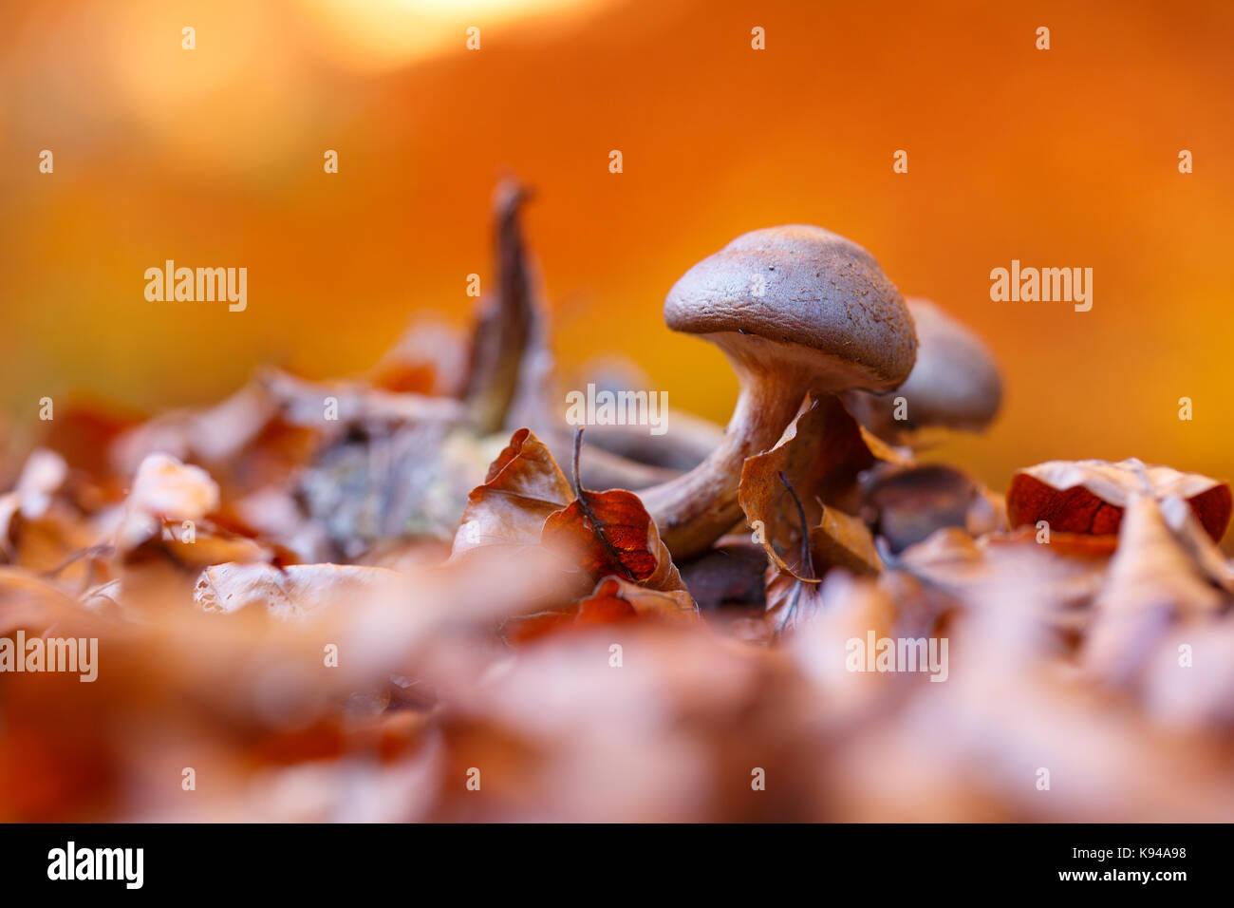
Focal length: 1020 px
The camera's distance to the mushroom at pixel x=777, y=353 comes out to 9.0 in.
Ranking the curled dry leaf at pixel x=1006, y=568 and the mushroom stem at pixel x=741, y=439 by depth, the farther comes out as the mushroom stem.
In this image, the depth of the fallen leaf at pixel x=287, y=588 is roughly 8.5 in.
